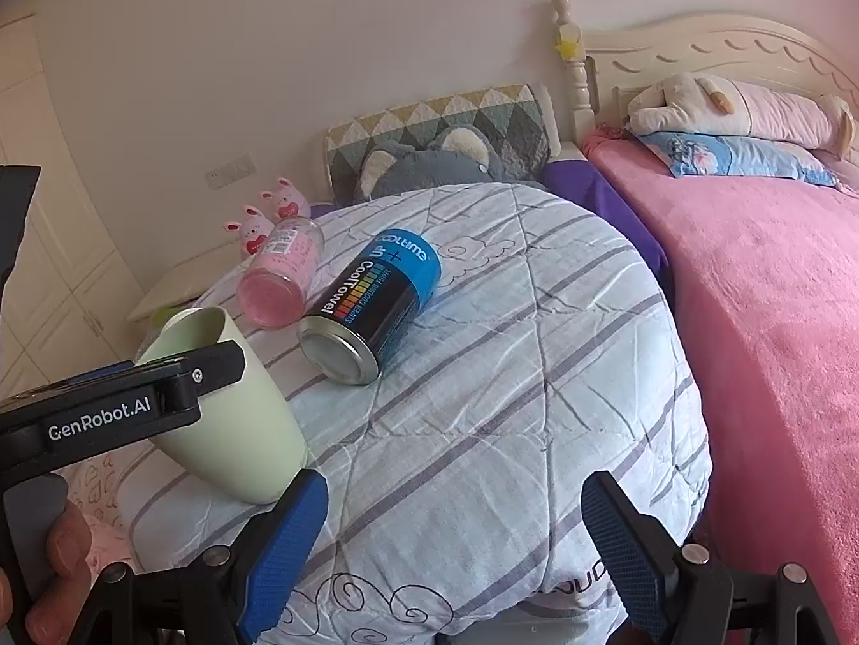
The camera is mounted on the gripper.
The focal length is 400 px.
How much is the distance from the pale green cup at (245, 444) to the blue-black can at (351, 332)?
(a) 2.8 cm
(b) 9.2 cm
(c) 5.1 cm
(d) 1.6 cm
b
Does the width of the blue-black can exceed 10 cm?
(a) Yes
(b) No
b
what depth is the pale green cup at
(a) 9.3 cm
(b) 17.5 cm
b
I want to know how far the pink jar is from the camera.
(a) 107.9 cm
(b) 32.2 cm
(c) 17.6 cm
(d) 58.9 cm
b
